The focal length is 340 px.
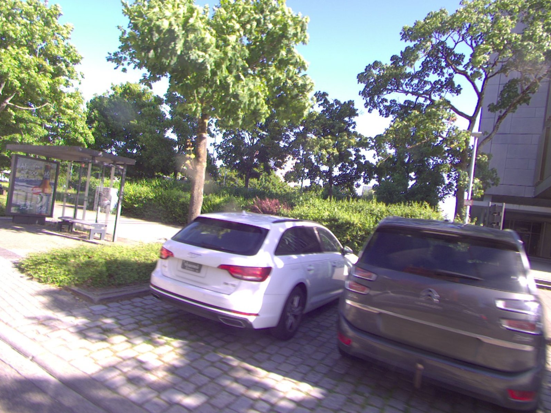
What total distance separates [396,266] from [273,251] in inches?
55.7

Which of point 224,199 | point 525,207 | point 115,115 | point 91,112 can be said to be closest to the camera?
point 224,199

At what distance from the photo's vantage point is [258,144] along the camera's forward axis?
2308 centimetres

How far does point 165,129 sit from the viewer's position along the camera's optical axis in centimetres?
2985

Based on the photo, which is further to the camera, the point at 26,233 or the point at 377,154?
the point at 377,154

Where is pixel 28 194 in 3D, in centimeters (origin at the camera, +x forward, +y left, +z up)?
(1096, 801, 38)

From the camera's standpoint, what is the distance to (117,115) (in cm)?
2818

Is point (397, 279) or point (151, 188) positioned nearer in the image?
point (397, 279)

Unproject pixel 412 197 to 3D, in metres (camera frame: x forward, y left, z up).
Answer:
(37.88, -15.18, 0.99)

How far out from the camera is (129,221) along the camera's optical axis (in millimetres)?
17290

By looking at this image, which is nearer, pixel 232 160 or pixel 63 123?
pixel 232 160

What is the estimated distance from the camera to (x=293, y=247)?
14.3 feet

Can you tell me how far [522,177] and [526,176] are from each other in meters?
0.23

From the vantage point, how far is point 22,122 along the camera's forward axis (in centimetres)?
2230

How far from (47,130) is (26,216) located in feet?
56.8

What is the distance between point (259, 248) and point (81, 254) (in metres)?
3.38

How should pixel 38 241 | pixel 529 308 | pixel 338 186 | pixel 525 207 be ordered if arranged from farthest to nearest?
pixel 525 207
pixel 338 186
pixel 38 241
pixel 529 308

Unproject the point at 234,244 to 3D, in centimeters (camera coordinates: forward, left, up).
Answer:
(378, 46, -41)

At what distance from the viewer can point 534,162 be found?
24.6m

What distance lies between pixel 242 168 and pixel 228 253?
68.2 ft

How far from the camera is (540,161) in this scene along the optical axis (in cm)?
2261

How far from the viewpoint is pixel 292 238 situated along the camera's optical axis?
4432 millimetres

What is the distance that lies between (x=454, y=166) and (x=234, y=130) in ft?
40.2
